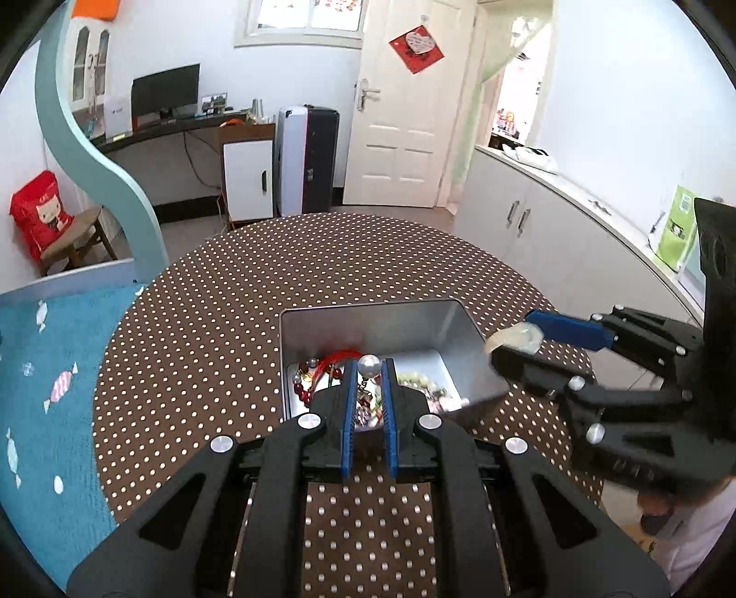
The distance between the lens and the spot at pixel [180, 93] is 114.5 centimetres.
Judging by eye, the spot at pixel [193, 187] is 170.1 centimetres from the camera.
Between the spot at pixel [500, 133] and the spot at pixel [389, 424], the distance is 576.9 centimetres.
In the real scene, the spot at pixel [180, 93] and the spot at pixel [353, 190] are separated by 152.0 centimetres, point to point.
Between the spot at pixel [500, 133] and the spot at pixel [389, 424], the one more in the foreground is the spot at pixel [389, 424].
